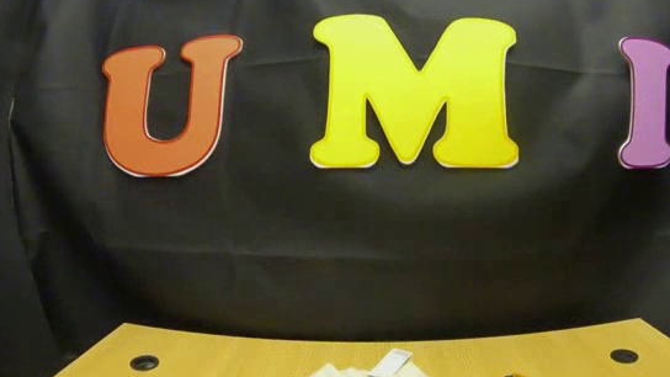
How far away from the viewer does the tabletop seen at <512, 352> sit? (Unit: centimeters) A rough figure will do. Around 54 centimeters.
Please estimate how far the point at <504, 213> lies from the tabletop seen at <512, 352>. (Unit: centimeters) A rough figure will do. It comes to 27 centimeters.
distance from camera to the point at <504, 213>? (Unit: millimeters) 603 millimeters.
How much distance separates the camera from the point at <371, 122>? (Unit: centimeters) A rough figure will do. It's roughly 64 centimeters from the lens.
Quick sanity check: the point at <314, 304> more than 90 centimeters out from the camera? No.
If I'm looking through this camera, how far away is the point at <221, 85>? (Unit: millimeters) Roughly 674 millimeters.
